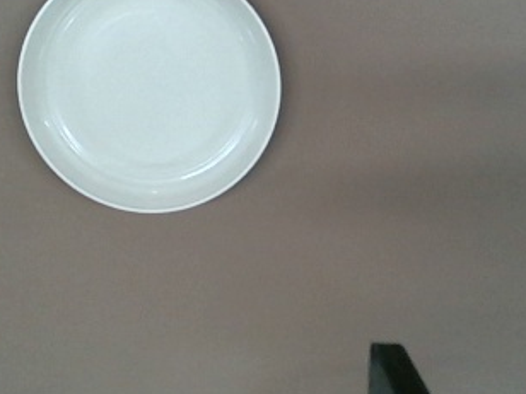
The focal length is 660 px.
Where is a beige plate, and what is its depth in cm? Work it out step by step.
Location: (149, 82)
Edges: (17, 85), (280, 85)
Size in the image = 280 - 17 = 263 px
Real size ~ 20.0 cm
Distance = focal length * real size / size in the image = 660 * 20.0 / 263 = 50.2 cm
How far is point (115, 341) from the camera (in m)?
0.58
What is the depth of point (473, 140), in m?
0.54
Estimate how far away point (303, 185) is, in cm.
54.8
